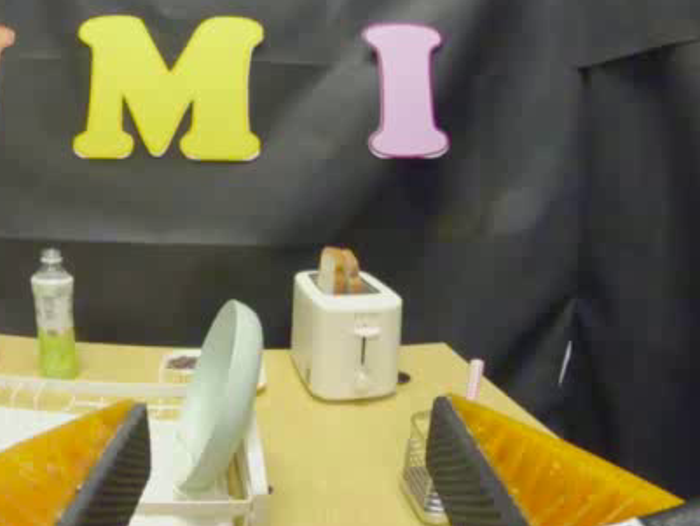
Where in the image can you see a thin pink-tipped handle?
(475, 378)

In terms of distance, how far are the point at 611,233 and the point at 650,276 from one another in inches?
5.94

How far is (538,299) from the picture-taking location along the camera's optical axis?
117.0 centimetres

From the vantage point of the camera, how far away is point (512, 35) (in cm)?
105.7

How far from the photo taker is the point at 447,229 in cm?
110.2

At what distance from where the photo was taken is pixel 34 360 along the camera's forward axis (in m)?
0.784

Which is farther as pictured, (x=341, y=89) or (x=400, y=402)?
(x=341, y=89)

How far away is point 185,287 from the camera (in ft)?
3.295

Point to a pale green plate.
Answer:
(224,394)

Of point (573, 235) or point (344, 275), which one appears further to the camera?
point (573, 235)

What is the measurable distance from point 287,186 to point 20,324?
601 millimetres

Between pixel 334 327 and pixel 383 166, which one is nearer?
pixel 334 327

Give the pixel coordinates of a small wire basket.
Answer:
[418,465]

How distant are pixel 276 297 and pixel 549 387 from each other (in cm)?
67.0

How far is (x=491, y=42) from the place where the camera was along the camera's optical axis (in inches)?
41.30

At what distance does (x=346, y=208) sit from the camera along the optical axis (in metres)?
1.046

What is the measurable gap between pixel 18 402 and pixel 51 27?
0.753 meters

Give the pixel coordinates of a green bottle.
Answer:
(54,315)

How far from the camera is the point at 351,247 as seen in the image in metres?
1.064

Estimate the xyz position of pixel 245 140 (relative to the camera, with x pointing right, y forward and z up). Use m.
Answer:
(-0.187, 0.976, 0.250)

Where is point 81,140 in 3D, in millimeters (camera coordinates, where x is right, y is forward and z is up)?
(-480, 902, 240)

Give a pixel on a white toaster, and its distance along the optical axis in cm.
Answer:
[344,334], 74.5 cm
